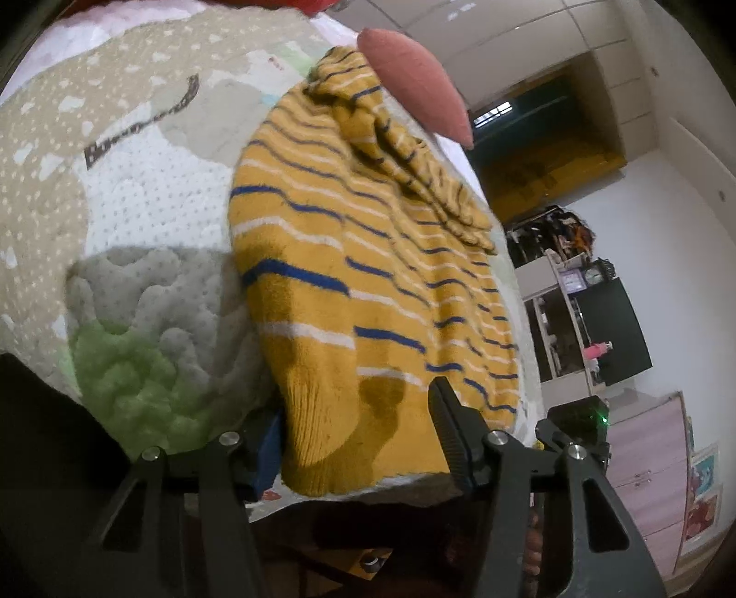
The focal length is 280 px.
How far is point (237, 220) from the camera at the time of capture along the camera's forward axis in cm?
10.7

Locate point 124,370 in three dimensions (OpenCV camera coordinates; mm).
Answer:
(-87, 23, 73)

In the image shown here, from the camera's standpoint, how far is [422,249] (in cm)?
25.2

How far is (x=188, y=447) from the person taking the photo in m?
0.090

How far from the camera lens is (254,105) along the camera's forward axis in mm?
157

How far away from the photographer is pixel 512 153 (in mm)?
2717

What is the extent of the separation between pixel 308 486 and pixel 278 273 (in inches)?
3.13

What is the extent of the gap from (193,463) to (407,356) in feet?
0.375

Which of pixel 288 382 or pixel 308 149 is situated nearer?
pixel 288 382

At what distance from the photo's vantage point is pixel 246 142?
13.6cm

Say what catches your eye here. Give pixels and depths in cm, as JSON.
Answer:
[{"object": "bed", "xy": [138, 193], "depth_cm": 7.9}]

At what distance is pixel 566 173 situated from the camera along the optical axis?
6.930 ft

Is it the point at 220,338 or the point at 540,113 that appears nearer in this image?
the point at 220,338

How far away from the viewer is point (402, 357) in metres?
0.146

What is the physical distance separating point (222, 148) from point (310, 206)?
2.46 inches

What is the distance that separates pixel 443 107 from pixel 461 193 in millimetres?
339

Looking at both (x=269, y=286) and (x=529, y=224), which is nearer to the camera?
(x=269, y=286)

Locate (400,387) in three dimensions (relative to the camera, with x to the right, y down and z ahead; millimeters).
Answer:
(18, 40, 140)
